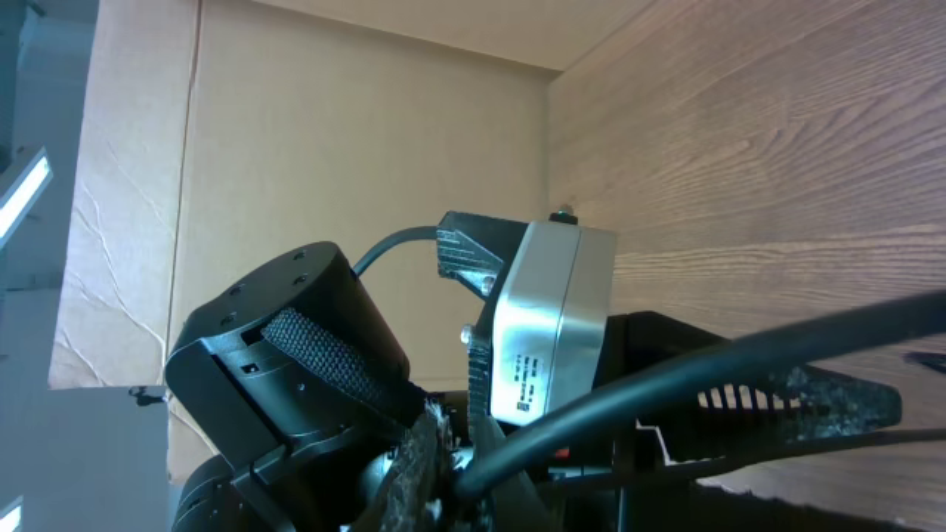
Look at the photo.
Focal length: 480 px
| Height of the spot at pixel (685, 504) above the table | 38.9 centimetres |
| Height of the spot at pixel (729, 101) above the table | 0.0 centimetres |
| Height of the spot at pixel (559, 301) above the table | 42.7 centimetres |
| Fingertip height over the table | 45.1 centimetres |
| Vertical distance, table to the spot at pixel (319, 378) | 47.6 centimetres |
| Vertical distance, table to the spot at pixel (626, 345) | 37.6 centimetres |
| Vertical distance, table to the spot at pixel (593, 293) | 41.9 centimetres |
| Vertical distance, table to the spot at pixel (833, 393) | 32.7 centimetres |
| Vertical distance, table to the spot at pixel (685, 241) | 0.0 centimetres |
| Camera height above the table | 48.5 centimetres |
